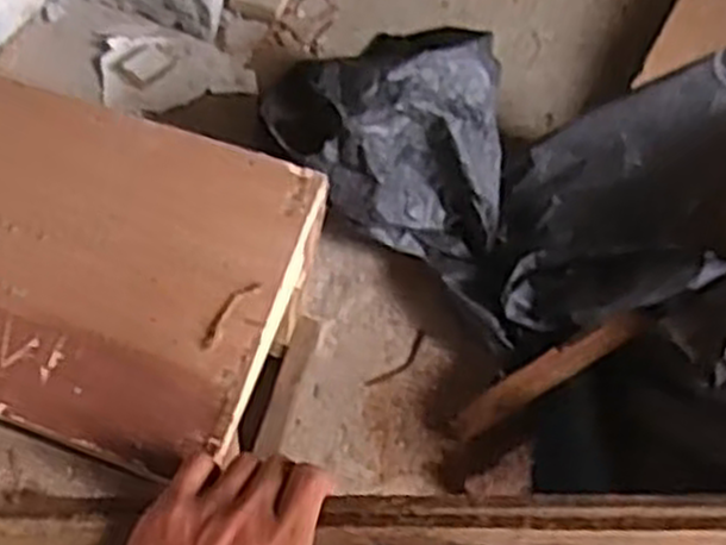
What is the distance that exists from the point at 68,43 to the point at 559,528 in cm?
67.8

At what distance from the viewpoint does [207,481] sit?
1.530ft

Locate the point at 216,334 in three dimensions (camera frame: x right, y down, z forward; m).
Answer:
(-0.089, 0.038, 0.562)

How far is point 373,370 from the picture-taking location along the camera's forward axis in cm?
79.8

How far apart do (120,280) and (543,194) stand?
15.53 inches

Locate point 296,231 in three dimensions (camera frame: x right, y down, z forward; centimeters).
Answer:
(-4.3, -2.6, 60.0)

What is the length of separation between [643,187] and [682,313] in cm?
10.6

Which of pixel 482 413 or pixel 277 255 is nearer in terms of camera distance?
pixel 277 255

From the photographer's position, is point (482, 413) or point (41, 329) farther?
point (482, 413)

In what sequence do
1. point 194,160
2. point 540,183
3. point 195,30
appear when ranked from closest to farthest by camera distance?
point 194,160
point 540,183
point 195,30

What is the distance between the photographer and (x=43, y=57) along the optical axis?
0.90 meters

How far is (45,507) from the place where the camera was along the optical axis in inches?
18.66

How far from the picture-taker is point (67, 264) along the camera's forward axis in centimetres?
57.5

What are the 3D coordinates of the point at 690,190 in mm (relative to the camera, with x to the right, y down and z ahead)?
(248, -63, 791)

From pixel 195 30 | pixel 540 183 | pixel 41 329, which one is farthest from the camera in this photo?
pixel 195 30

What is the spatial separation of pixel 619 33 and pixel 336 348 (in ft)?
1.40

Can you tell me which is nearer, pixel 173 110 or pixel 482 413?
pixel 482 413

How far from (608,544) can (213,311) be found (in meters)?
0.25

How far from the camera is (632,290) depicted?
0.74m

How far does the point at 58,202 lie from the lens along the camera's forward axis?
591 mm

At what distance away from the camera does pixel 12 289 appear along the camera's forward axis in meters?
0.57

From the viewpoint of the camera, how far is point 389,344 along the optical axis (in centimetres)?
81.0

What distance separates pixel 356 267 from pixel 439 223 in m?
0.09
